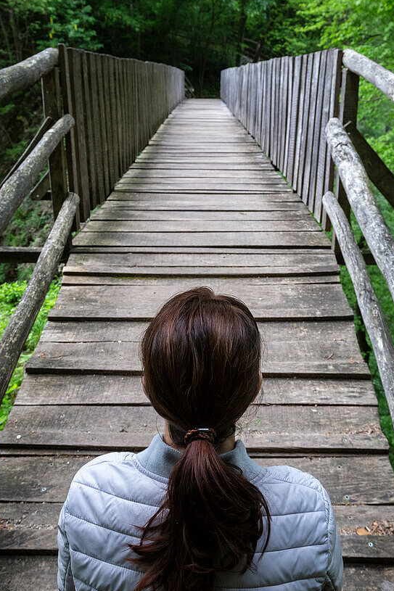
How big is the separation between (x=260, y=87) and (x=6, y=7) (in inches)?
335

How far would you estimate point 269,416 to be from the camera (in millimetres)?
2346

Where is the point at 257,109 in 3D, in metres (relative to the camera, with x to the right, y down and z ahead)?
(0.99, -3.01, 7.88)

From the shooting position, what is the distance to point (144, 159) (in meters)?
6.88

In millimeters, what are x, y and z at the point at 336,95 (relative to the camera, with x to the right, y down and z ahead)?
(1021, -1468, 3553)

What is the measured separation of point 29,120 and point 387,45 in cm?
913

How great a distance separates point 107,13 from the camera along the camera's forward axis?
16.6m

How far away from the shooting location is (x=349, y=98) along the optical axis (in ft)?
11.2

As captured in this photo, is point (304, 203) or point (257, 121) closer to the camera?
point (304, 203)

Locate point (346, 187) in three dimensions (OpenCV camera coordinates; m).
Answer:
(0.91, -0.66, 2.99)

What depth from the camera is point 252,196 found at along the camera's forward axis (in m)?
5.10

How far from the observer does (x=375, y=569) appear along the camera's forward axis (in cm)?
179

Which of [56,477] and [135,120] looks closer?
[56,477]

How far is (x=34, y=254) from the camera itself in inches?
135

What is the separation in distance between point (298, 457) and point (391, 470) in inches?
15.0

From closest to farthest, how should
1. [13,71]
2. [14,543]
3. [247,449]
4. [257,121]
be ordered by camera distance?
[14,543] < [247,449] < [13,71] < [257,121]

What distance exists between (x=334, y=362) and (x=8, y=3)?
12.9 m

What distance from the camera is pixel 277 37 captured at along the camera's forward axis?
21.5 meters

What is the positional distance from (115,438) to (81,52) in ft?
10.3

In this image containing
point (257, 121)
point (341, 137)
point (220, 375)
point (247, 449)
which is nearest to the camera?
point (220, 375)

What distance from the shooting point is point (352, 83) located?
133 inches

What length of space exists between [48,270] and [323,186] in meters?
2.24
